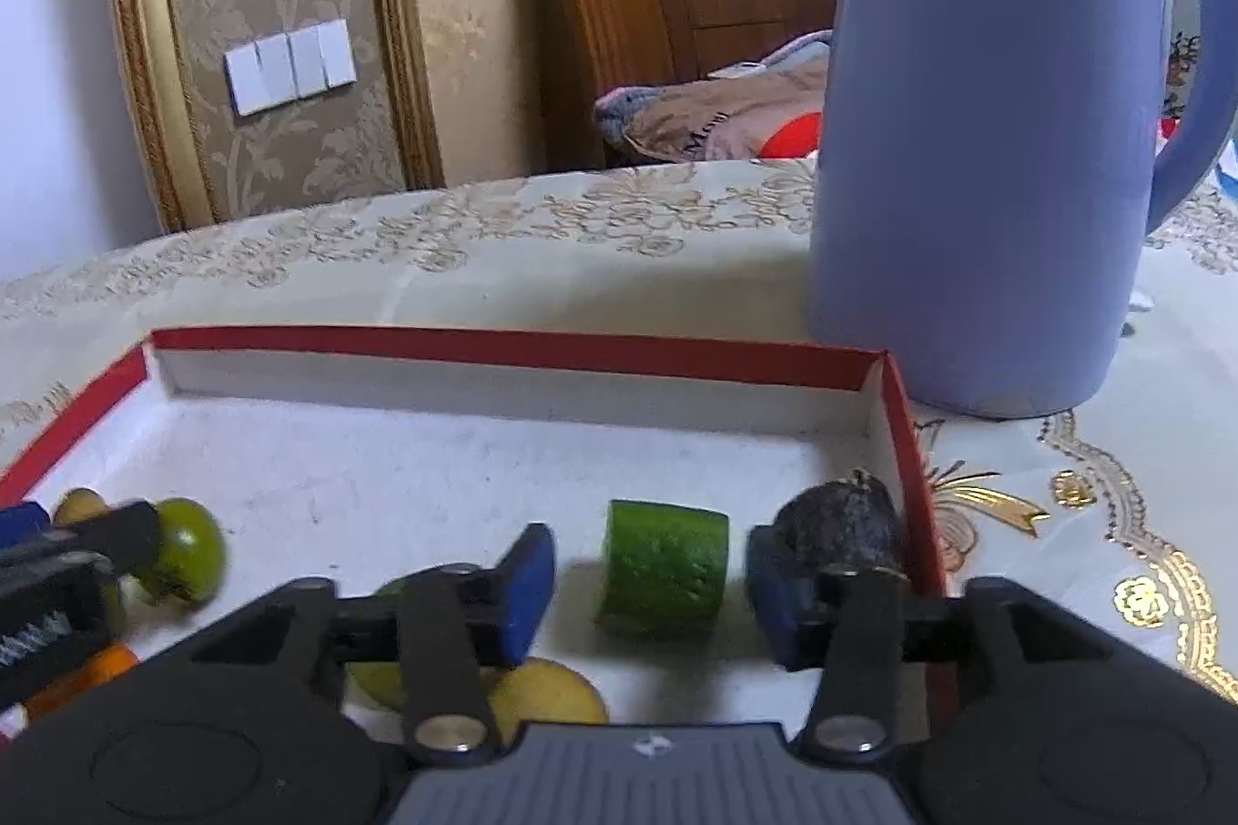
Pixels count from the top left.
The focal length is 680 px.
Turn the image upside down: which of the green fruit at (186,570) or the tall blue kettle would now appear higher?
the green fruit

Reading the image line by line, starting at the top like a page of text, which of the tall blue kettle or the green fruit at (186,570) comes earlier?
the tall blue kettle

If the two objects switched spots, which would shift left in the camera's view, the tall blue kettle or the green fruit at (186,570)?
the tall blue kettle

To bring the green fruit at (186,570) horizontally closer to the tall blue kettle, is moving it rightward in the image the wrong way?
no

